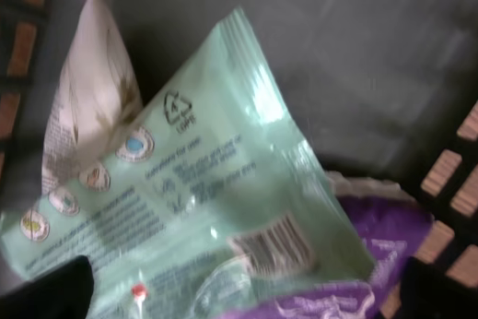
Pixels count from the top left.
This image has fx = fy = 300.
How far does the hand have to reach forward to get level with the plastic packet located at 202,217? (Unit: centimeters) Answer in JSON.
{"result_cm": 0.8}

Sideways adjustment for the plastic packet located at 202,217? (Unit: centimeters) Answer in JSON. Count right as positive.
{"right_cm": -1.2}

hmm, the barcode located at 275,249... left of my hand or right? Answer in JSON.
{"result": "right"}

